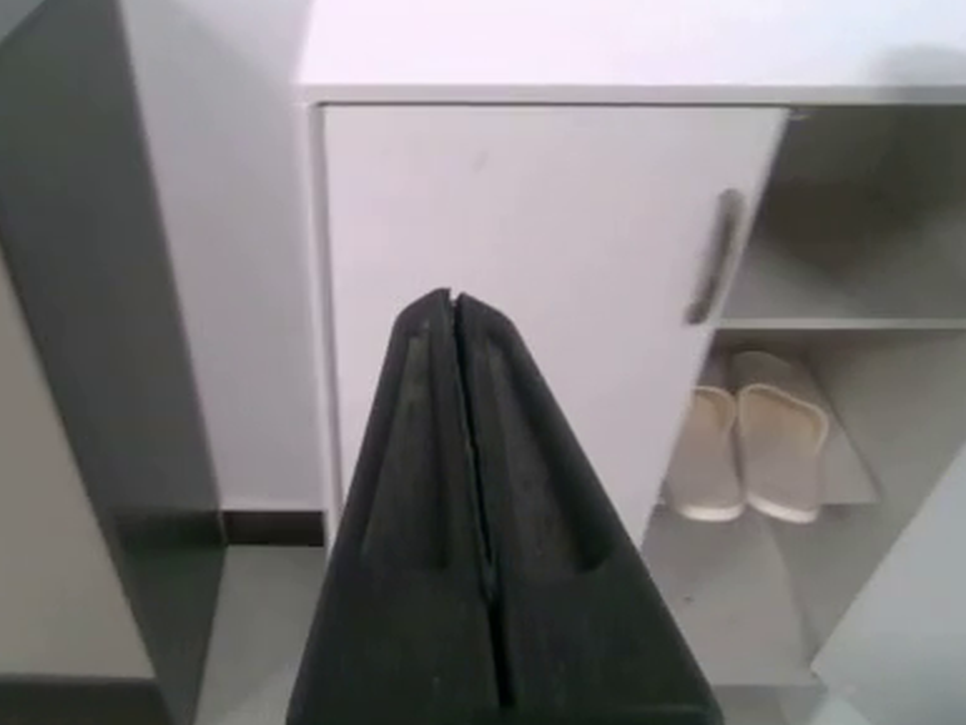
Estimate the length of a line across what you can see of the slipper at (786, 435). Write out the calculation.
Real span ≈ 8.1 cm
Opposite edges: (738, 441), (825, 432)
Apparent span = sqrt((825 - 738)^2 + (441 - 432)^2) = 87 px
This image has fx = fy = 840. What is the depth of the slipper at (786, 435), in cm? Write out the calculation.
Depth = focal length * real span / apparent span = 840 * 8.1 / 87 = 78.2 cm
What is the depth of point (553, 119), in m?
0.422
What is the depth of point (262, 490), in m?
1.052
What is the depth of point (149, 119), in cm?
72.1
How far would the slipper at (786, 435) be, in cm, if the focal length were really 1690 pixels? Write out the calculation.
Depth = focal length * real span / apparent span = 1690 * 8.1 / 87 = 157.3 cm
